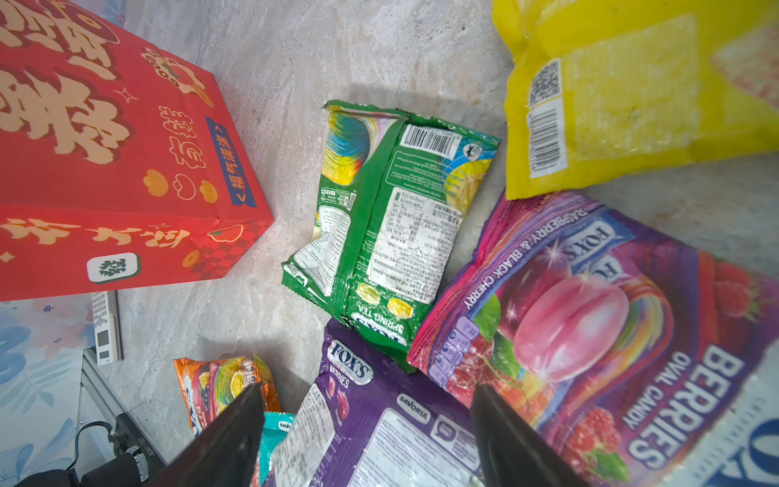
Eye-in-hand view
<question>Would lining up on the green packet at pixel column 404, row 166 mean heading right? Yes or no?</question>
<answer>yes</answer>
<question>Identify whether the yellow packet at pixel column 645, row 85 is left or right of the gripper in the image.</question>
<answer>Right.</answer>
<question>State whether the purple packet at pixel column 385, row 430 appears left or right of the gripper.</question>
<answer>Right, as far as I can tell.</answer>
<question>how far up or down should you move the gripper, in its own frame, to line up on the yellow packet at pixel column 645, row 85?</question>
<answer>Move 91 mm up.</answer>
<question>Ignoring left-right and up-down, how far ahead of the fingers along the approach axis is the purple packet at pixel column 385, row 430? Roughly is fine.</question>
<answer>About 41 mm.</answer>
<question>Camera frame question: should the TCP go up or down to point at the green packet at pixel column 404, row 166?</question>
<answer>That's a move up.</answer>
